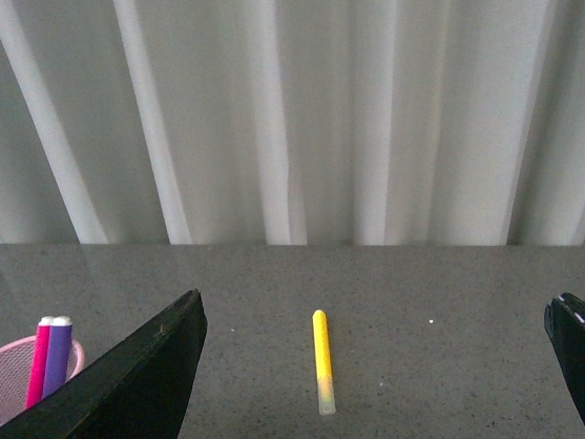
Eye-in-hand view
Operator: In the gripper's own coordinates, how far up or down is the yellow marker at pixel x=321, y=350 from its approach axis?
Robot: Down by 280 mm
Operator: Move the jaws to point at the purple pen at pixel x=60, y=329: how far each way?
Robot: Left by 236 mm and down by 187 mm
Operator: How long is a straight line from the fingertips to the pink pen at pixel x=35, y=390?
Robot: 357 mm
Operator: how far do the fingers have to go forward to get to the purple pen at pixel x=60, y=329
Robot: 171 mm
Operator: How much reach is still needed along the approach axis to get level with the yellow marker at pixel x=321, y=350?
Robot: 234 mm
